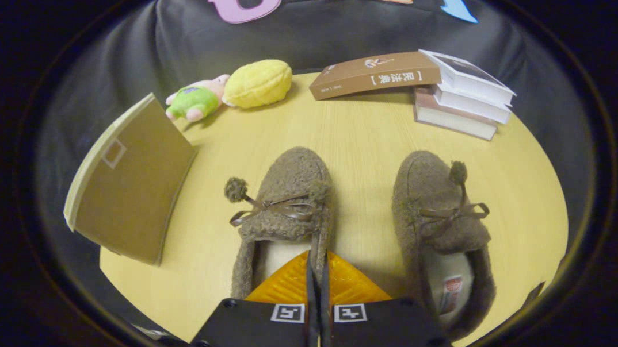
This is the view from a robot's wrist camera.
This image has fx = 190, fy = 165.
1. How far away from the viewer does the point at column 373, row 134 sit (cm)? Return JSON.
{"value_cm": 28.7}
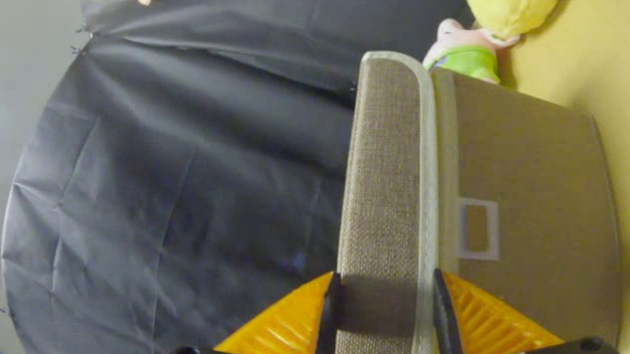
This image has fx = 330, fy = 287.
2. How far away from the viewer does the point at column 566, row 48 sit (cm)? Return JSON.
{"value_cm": 26.1}
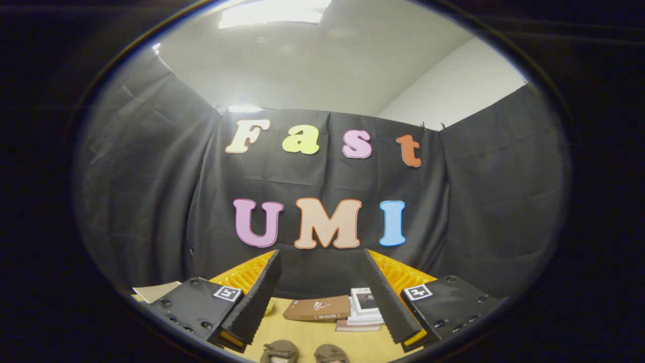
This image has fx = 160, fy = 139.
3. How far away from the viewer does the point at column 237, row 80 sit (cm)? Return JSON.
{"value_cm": 163.9}
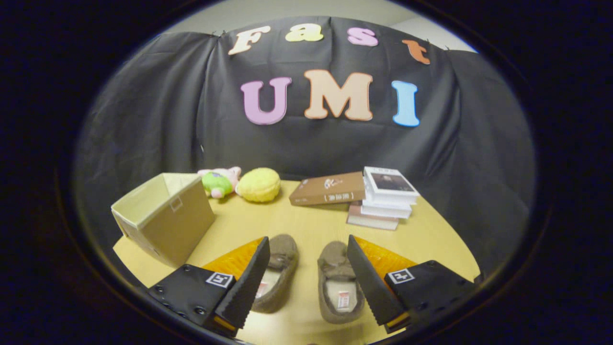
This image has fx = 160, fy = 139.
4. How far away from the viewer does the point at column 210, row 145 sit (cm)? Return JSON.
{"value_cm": 83.0}
